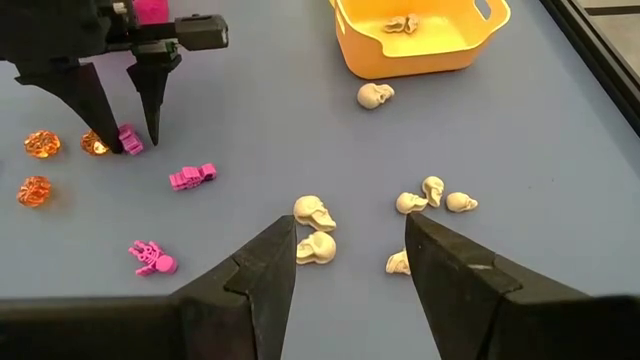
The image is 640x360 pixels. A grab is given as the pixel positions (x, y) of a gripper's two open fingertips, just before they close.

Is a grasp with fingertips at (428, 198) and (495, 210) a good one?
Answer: No

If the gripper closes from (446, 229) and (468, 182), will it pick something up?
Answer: Yes

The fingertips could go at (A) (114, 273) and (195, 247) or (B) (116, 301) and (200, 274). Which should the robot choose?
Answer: A

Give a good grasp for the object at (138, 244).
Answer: [[152, 290], [159, 228]]

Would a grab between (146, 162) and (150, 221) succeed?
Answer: No

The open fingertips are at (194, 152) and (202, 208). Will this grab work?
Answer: Yes

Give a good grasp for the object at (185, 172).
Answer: [[190, 163], [201, 196]]

